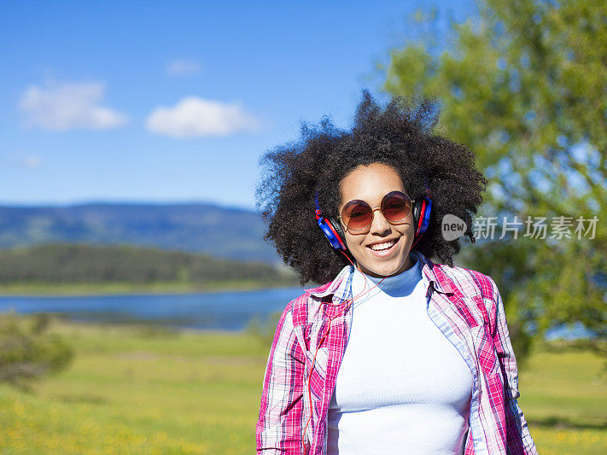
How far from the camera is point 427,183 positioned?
8.54 ft

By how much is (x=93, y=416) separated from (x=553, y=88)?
13147mm

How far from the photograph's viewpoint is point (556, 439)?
9.64 m

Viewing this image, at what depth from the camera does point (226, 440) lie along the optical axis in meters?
12.8

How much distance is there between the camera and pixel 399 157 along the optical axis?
246cm

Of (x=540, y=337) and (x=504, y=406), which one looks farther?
(x=540, y=337)

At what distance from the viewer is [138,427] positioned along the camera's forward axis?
1391 centimetres

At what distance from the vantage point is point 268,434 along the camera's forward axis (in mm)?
2029

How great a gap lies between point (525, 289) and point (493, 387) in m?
9.66

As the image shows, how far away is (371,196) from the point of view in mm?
2265

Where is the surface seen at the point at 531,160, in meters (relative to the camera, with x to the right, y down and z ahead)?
(4.23, -1.25, 10.90)

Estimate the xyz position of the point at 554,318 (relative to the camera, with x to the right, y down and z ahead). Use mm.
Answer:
(4300, 1566, 10069)

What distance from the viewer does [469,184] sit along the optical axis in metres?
2.82

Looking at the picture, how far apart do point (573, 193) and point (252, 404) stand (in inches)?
787

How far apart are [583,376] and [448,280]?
2988 centimetres

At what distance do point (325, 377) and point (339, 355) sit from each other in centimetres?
9

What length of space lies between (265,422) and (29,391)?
2854 centimetres

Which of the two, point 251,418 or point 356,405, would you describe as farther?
point 251,418

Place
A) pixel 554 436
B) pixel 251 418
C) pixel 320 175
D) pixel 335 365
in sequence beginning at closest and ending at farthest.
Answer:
1. pixel 335 365
2. pixel 320 175
3. pixel 554 436
4. pixel 251 418

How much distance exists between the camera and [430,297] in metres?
2.18

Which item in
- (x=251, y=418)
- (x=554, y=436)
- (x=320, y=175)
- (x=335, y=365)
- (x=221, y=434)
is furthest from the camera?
(x=251, y=418)

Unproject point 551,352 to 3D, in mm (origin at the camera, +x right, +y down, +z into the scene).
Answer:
(4697, 2358, 11110)

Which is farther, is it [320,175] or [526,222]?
[526,222]
